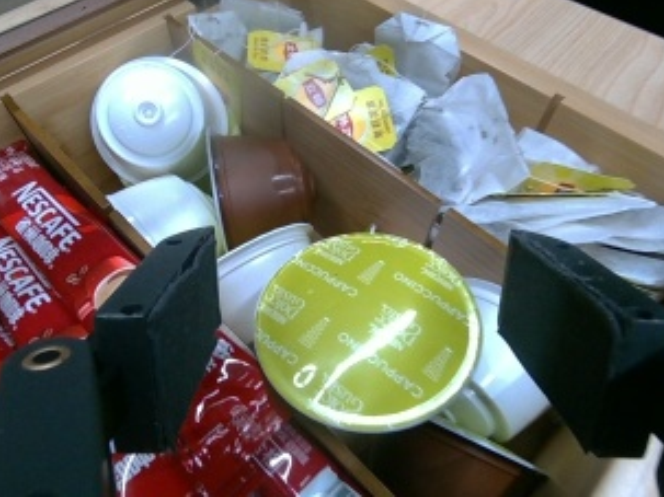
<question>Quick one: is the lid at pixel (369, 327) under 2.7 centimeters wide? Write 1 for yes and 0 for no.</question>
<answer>0</answer>
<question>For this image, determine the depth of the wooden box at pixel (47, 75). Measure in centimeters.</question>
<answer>Maybe 17.3 centimeters.</answer>
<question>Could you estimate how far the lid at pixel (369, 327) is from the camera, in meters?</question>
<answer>Roughly 0.109 meters from the viewpoint.</answer>
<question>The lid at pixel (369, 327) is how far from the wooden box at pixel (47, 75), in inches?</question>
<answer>approx 5.9 inches</answer>
